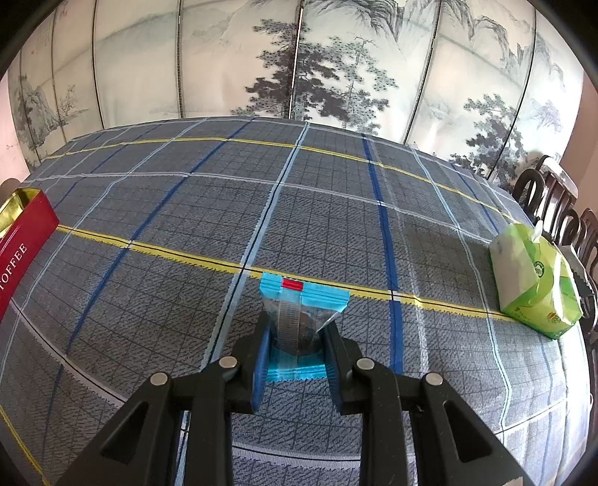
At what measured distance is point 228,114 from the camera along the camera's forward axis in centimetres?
77.7

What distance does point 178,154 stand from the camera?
0.857 ft

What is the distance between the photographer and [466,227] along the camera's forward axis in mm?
221

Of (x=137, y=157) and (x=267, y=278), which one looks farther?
(x=137, y=157)

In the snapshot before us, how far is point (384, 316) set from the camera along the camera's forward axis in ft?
0.45

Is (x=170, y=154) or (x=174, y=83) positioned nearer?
(x=170, y=154)

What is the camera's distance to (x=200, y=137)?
1.001ft

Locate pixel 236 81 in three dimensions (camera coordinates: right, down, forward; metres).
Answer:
(-0.219, -0.672, 0.661)

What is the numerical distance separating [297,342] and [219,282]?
7.0cm

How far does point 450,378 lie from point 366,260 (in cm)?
10.8

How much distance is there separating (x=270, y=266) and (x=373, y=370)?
10.1 centimetres

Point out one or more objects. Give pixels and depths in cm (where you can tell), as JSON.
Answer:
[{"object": "painted folding screen", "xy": [299, 67], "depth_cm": 59.7}, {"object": "green tissue pack", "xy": [535, 280]}]

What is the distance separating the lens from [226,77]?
648 mm

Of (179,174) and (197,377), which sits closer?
(197,377)

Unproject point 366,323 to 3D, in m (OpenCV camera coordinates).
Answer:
(0.045, 0.040, 0.134)

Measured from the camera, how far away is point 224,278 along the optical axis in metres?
0.15

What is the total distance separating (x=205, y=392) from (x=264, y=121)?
43.0 centimetres

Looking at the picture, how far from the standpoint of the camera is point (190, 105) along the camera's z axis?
2.465ft
